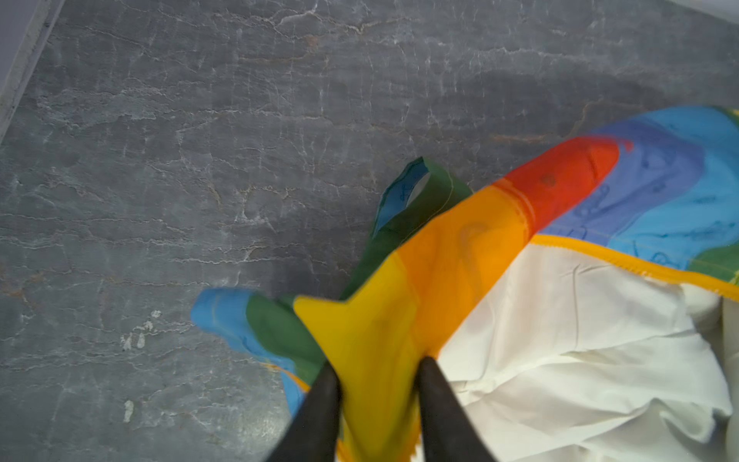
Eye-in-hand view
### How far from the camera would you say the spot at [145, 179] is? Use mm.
218

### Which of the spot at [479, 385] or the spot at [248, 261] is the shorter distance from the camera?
spot at [479, 385]

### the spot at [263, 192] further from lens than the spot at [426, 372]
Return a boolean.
true

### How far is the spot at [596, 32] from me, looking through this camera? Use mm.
264

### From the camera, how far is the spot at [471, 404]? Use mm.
167

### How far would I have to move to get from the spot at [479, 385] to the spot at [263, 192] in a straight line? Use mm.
210

